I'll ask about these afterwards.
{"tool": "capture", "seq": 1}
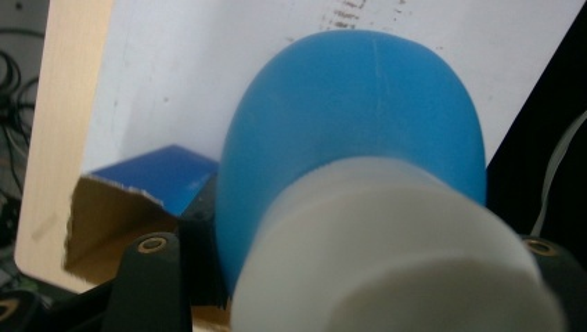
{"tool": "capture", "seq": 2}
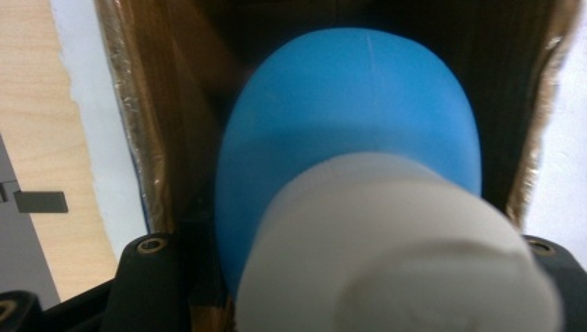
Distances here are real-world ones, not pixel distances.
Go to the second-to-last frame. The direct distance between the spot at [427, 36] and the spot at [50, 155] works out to 52.4 cm.
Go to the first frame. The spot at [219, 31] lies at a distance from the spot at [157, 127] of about 14.8 cm.
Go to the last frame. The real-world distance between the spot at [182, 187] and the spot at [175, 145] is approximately 1.3 cm.
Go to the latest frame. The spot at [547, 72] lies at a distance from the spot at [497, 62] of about 1.5 cm.
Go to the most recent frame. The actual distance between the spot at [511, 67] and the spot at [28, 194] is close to 36.7 cm.
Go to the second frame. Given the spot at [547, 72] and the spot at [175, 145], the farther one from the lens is the spot at [175, 145].
